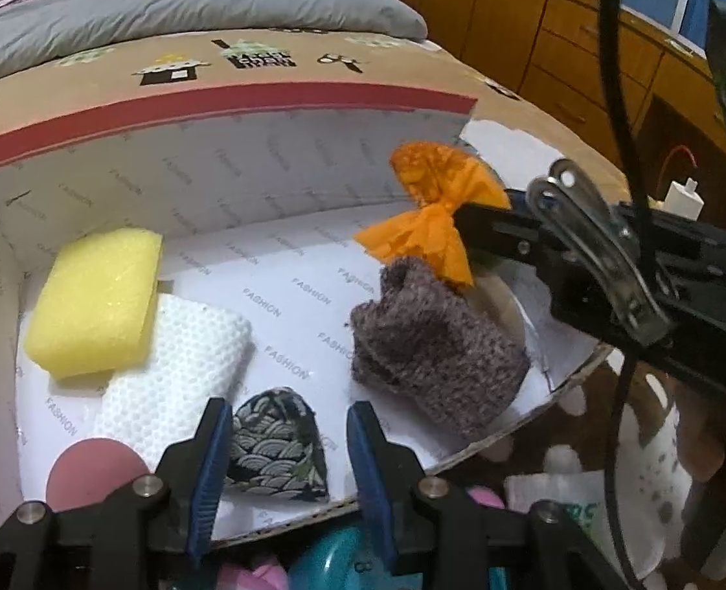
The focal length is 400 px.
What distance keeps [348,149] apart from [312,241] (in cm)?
5.7

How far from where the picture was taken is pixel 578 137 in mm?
605

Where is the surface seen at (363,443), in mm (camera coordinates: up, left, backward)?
(-38, -1, -97)

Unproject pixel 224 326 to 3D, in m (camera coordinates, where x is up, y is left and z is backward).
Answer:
(-0.013, 0.057, -0.156)

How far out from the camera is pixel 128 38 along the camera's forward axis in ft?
1.849

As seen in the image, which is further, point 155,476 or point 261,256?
point 261,256

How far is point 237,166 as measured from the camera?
0.189m

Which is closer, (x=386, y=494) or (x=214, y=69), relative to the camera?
(x=386, y=494)

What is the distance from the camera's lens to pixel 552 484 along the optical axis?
13.9 centimetres

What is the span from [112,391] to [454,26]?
196.1cm

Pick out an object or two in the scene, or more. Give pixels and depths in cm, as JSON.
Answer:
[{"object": "white textured cloth", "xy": [173, 371], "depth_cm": 13.9}, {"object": "dark wave-patterned pouch", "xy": [277, 449], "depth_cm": 11.9}, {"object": "yellow sponge", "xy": [95, 300], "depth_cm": 13.4}]

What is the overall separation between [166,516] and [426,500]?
54mm

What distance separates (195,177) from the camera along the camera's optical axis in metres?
0.182

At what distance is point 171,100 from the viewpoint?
0.468 feet

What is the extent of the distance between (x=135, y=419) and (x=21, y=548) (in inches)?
3.38

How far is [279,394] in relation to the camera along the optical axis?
4.88 inches

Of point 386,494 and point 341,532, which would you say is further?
point 341,532

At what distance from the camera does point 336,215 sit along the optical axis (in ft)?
0.803
